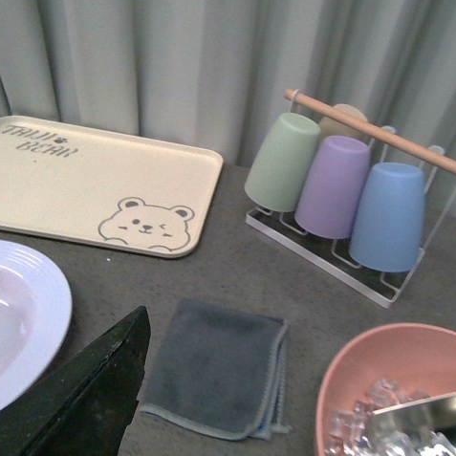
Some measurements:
The real width of the grey cloth at (215,371) is roughly 12.7 centimetres.
The camera is separated from the pink bowl at (392,364) by 34.1 centimetres.
Judging by eye, the grey cloth at (215,371) is 36.0 centimetres from the camera.
The straight-line distance between the pink bowl at (392,364) and the grey cloth at (215,371) is 16.3 centimetres.
